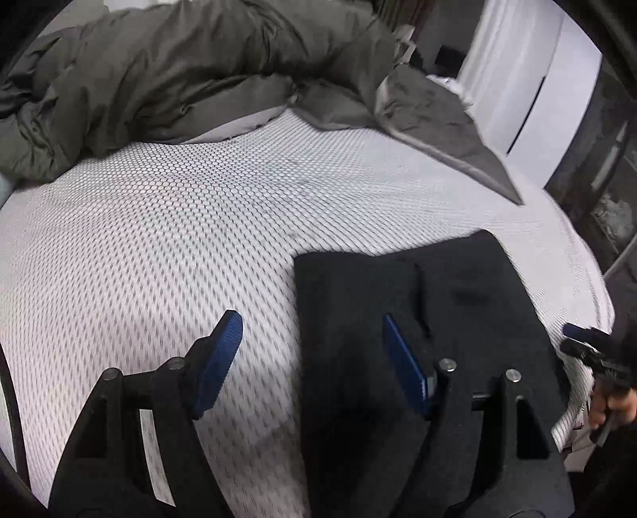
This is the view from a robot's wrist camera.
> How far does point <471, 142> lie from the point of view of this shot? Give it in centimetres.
63.8 centimetres
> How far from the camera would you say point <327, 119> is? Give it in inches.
20.5 inches
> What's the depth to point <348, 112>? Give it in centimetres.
54.0 centimetres
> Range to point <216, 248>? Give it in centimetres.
25.6 centimetres
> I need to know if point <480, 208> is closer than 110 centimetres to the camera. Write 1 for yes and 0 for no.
1
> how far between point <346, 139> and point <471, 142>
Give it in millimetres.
477 millimetres
